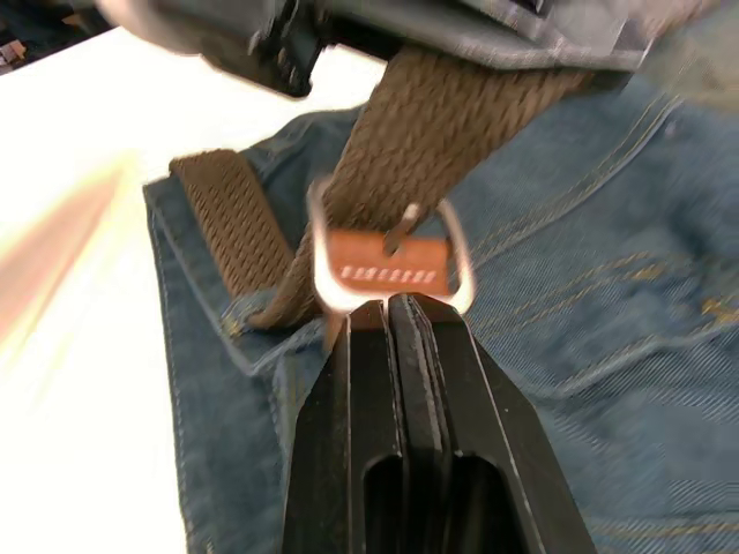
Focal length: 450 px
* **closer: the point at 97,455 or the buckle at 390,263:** The buckle at 390,263.
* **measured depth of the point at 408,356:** 6.9cm.
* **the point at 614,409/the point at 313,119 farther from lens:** The point at 313,119.
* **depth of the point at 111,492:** 18.4cm.
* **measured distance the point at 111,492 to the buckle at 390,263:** 16.0cm.
